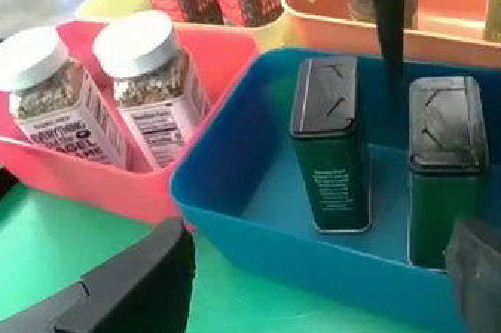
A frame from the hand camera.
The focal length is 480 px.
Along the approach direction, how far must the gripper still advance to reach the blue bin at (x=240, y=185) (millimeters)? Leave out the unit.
183
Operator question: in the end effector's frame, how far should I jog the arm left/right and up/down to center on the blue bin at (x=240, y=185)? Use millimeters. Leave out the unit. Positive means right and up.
[-33, -64]
